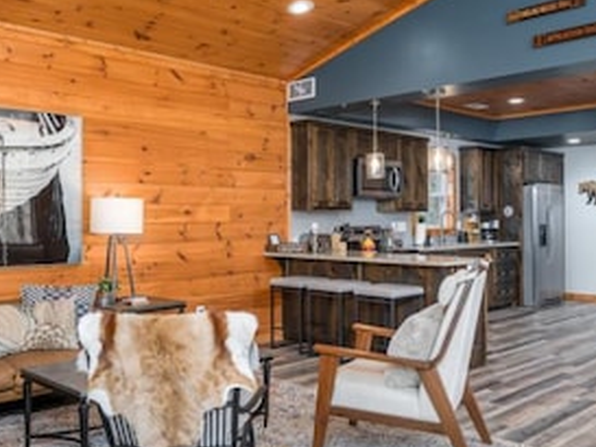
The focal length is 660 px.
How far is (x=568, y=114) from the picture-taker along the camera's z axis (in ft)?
26.3

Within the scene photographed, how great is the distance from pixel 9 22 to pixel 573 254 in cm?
829

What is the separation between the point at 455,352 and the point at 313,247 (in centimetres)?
324

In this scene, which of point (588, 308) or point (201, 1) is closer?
point (201, 1)

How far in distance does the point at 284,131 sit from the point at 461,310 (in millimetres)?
3673

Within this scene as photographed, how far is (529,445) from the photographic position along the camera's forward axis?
11.8 feet

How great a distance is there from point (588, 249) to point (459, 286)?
7.37 meters

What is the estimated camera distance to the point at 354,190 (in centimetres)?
722

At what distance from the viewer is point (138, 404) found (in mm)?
2325

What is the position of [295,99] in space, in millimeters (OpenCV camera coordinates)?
(-15, -1204, 6311)

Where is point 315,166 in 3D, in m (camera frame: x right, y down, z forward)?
(0.19, -0.59, 6.73)

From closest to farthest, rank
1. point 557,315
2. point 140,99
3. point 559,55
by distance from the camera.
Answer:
point 559,55, point 140,99, point 557,315

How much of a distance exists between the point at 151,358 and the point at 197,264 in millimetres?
3426

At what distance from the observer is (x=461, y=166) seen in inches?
351

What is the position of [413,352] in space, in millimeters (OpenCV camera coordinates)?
(579, 640, 3263)

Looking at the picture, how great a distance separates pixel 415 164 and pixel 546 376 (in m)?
3.44

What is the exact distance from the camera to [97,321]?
2377 mm

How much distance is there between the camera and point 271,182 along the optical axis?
6.38 metres

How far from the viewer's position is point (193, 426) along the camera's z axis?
2314 mm

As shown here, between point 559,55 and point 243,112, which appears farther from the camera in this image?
point 243,112

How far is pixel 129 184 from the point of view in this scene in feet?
17.4

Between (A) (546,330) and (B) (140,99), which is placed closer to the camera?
(B) (140,99)

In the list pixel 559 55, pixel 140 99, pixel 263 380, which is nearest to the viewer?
pixel 263 380
